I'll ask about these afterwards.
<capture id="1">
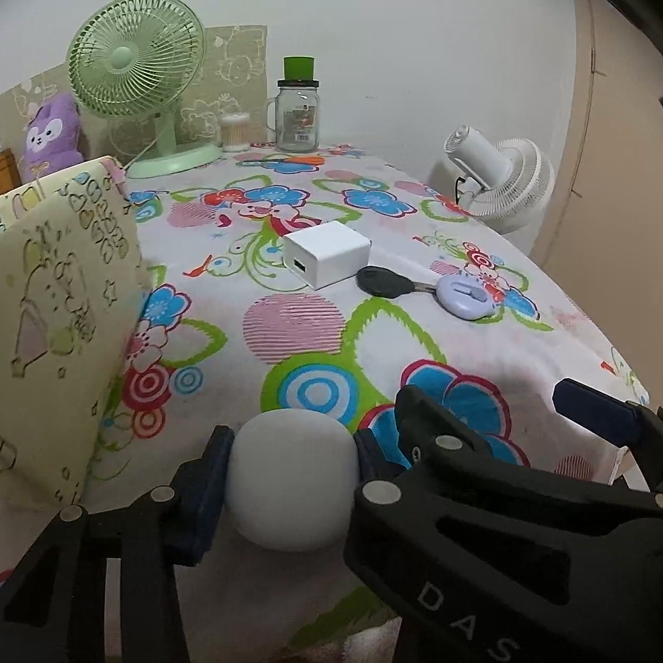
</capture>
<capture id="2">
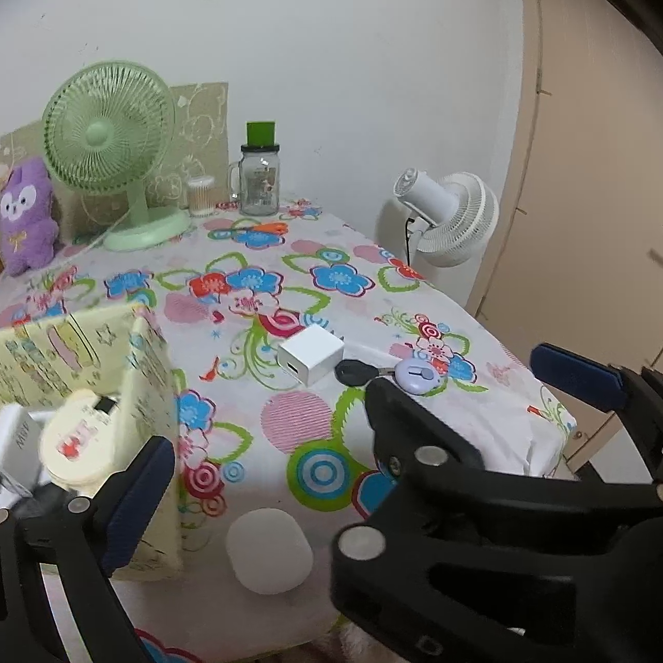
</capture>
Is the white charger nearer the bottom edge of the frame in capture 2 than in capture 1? yes
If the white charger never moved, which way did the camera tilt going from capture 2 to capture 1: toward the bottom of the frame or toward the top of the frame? toward the bottom of the frame
